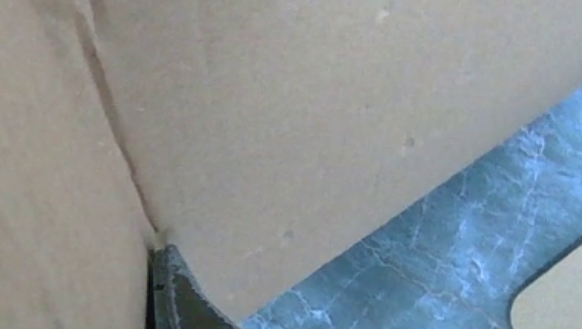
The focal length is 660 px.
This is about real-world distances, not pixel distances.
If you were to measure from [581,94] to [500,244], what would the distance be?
0.219ft

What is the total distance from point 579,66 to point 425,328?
0.106 meters

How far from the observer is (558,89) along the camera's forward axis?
25.8 centimetres

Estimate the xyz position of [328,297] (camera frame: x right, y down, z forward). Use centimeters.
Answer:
(1.3, 5.1, 25.8)

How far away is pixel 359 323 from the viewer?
0.836 ft

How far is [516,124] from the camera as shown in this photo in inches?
10.18

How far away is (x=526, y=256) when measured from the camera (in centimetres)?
26.0

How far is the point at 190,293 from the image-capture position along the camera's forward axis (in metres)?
0.110

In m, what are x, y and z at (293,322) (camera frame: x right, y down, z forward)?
(0.000, 0.060, 0.255)

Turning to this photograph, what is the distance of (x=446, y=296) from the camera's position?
25.7 centimetres

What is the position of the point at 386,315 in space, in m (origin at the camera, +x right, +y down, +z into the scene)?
(0.034, 0.056, 0.255)

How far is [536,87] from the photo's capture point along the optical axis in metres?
0.241

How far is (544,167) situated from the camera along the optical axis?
0.270m

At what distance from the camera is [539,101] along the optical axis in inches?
10.08

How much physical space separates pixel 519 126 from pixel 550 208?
0.107ft
